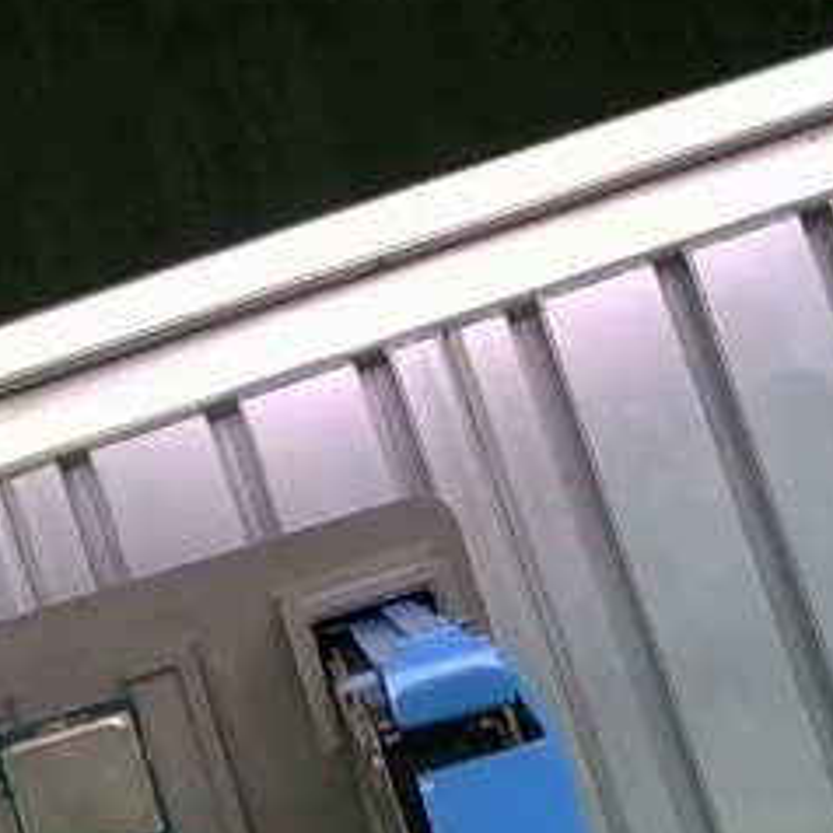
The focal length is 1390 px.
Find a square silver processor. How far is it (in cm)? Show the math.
Pixel: (75, 775)
Endpoints: (14, 812), (148, 774)
Apparent span = sqrt((148 - 14)**2 + (812 - 774)**2) = 139 px
Real span ~ 3.3 cm
Depth = focal length * real span / apparent span = 1390 * 3.3 / 139 = 33.0 cm
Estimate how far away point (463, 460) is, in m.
0.348
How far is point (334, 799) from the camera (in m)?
0.336
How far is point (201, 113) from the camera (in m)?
1.173
